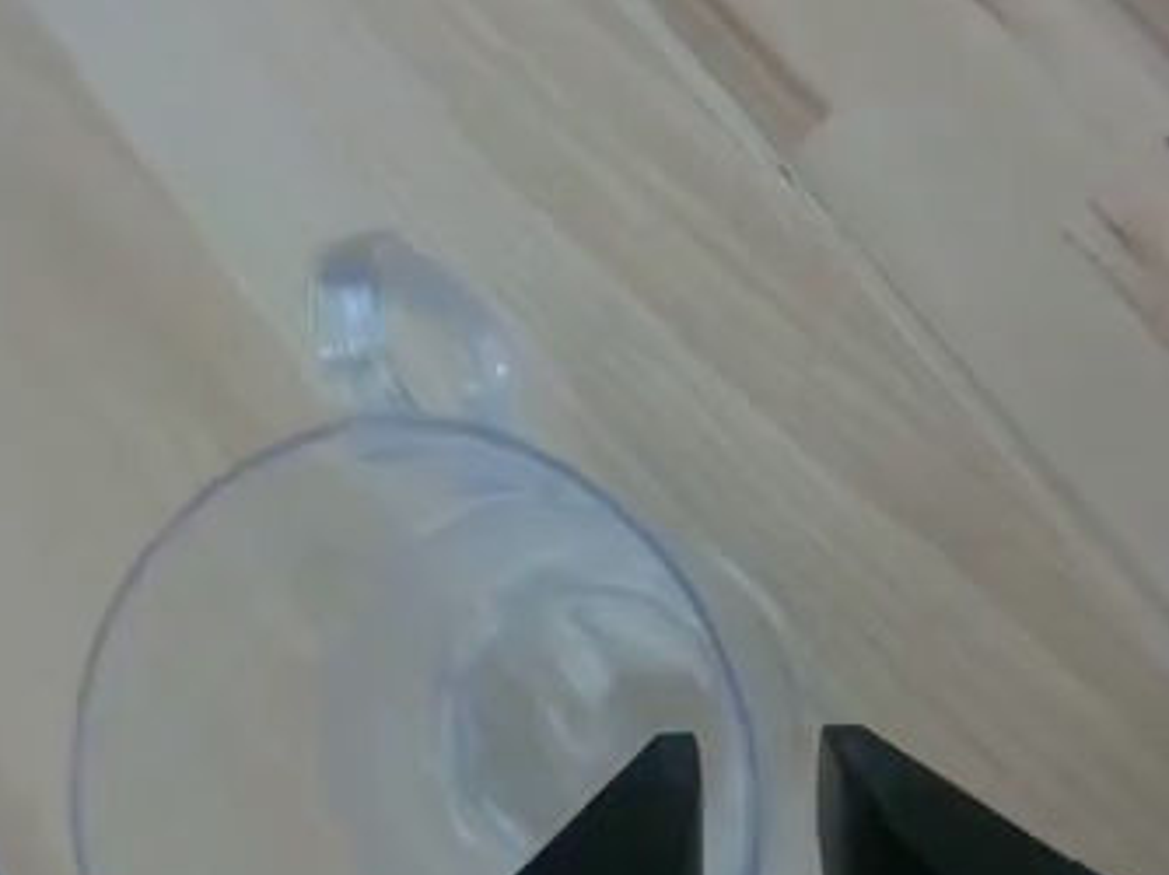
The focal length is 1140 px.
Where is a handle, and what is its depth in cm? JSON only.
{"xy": [376, 274], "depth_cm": 20.2}
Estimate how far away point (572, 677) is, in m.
0.192
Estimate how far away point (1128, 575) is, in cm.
17.4
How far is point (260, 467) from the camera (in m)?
0.206
